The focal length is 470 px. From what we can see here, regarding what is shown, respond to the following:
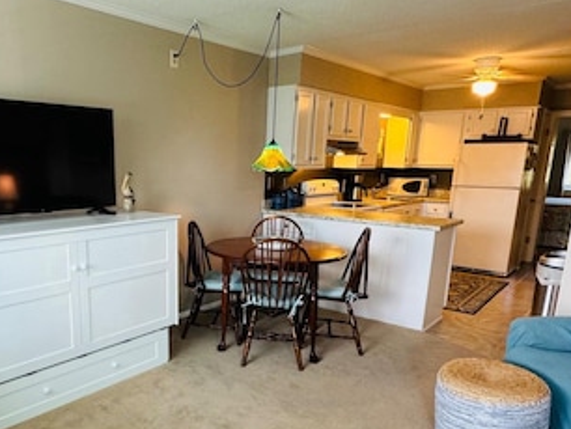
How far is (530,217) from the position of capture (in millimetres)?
7231

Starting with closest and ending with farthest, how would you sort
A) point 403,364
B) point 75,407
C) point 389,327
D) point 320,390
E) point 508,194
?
point 75,407 < point 320,390 < point 403,364 < point 389,327 < point 508,194

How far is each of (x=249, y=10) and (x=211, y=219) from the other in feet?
5.72

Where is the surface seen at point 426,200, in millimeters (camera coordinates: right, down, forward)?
(1742, -127, 6857)

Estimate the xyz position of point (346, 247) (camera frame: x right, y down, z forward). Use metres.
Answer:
(0.50, 0.34, 4.63)

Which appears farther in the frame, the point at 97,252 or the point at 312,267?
the point at 312,267

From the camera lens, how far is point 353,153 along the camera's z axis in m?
5.91

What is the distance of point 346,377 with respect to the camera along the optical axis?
320 cm

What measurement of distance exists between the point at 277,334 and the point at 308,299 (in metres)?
0.49

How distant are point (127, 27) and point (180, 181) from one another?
1.24 metres

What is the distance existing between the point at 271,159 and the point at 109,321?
5.56ft

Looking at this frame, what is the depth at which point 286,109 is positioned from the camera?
4.87m

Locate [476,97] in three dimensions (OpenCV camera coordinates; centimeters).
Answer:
(228, -141, 685)

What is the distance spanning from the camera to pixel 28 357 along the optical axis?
7.44ft

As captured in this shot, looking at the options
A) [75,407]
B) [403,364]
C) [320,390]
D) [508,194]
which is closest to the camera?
[75,407]

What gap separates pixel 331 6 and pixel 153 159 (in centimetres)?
166

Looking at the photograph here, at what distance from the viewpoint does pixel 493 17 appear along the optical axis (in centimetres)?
403

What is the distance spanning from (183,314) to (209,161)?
1.40 metres

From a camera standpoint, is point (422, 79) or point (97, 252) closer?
point (97, 252)

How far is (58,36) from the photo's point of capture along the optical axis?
3.00 metres

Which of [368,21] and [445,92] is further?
[445,92]

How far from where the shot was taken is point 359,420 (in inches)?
105

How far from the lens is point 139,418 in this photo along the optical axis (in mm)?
2422
